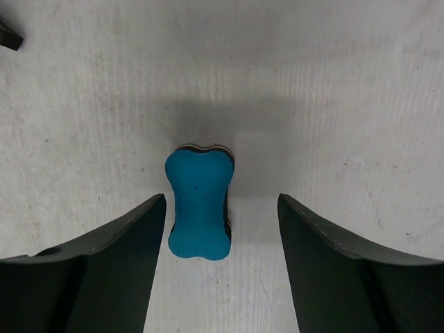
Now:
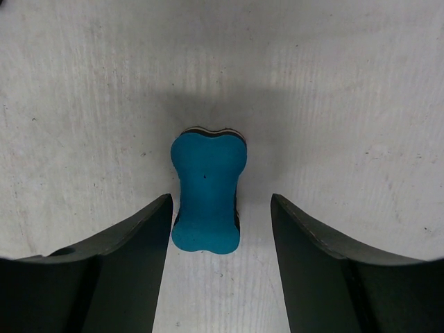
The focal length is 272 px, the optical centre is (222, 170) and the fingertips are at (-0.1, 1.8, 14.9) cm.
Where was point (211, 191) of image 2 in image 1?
[202, 201]
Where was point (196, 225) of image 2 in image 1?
[190, 233]
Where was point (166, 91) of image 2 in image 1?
[161, 113]
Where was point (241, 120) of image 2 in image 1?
[229, 137]
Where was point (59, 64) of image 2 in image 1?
[68, 93]
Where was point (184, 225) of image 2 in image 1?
[179, 233]
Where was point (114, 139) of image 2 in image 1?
[116, 156]
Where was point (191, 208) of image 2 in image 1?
[185, 218]
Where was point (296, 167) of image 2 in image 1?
[282, 178]
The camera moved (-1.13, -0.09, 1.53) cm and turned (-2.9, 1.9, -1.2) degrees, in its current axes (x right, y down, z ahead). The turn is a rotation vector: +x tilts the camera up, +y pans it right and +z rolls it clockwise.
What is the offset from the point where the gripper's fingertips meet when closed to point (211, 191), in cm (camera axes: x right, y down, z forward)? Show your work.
Same point in image 1: (202, 201)
Lens distortion: small
Without the rotation = (202, 201) rotated by (2.9, -1.9, 1.2) degrees = (193, 187)
Disparity in x = 193 - 211 = -18 px
Pixels from centre = 193 - 222 = -29 px
Depth = (focal length * move right - pixels from centre * move ahead) / disparity = (272 * (-1.13) - (-29) * 1.53) / (-18) = (-307.36 - (-44.37)) / (-18) = -262.99 / (-18) = 14.6 cm
Right of the camera = (x - centre x) * depth / focal length = (211 - 222) * 14.6 / 272 = -0.6 cm
Down from the camera = (y - centre y) * depth / focal length = (191 - 170) * 14.6 / 272 = 1.1 cm
Offset = (right, down, depth) - fingertips = (-0.6, 1.1, 14.6) - (-0.1, 1.8, 14.9) = (-0.5, -0.7, -0.3) cm
Between the fingers? yes
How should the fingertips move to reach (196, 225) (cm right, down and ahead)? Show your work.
Same point in image 1: (190, 233)
Lens distortion: small
Without the rotation = (190, 233) rotated by (2.9, -1.9, 1.2) degrees = (180, 218)
Disparity in x = 180 - 196 = -16 px
Pixels from centre = 180 - 222 = -42 px
Depth = (focal length * move right - pixels from centre * move ahead) / disparity = (272 * (-1.13) - (-42) * 1.53) / (-16) = (-307.36 - (-64.26)) / (-16) = -243.1 / (-16) = 15.2 cm
Right of the camera = (x - centre x) * depth / focal length = (196 - 222) * 15.2 / 272 = -1.5 cm
Down from the camera = (y - centre y) * depth / focal length = (225 - 170) * 15.2 / 272 = 3.1 cm
Offset = (right, down, depth) - fingertips = (-1.5, 3.1, 15.2) - (-0.1, 1.8, 14.9) = (-1.4, 1.3, 0.3) cm
Between the fingers? maybe
